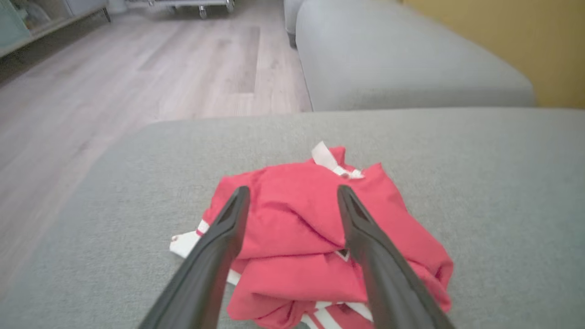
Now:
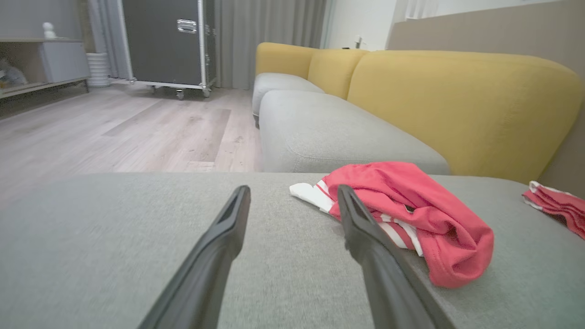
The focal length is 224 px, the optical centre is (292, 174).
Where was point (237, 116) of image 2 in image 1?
[268, 35]
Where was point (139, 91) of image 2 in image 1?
[159, 13]
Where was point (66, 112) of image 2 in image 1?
[96, 47]
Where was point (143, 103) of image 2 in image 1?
[167, 29]
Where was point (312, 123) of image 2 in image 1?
[369, 41]
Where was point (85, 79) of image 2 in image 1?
[104, 7]
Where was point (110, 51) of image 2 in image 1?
out of view
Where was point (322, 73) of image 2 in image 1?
out of view
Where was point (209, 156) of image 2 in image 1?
[247, 86]
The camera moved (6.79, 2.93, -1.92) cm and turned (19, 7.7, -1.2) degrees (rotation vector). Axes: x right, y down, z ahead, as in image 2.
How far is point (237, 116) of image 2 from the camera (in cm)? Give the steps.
In image 1: (268, 35)
Lens distortion: small
With the camera's turn undone = (268, 35) rotated by (-19, -7.7, 1.2) degrees = (244, 121)
Parallax in x = 244 - 237 = 7 px, too small to triangulate
Estimated depth ~ 201.6 cm
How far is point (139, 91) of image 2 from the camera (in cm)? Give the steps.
In image 1: (159, 13)
Lens distortion: too large to triangulate
Estimated depth ~ 241.6 cm
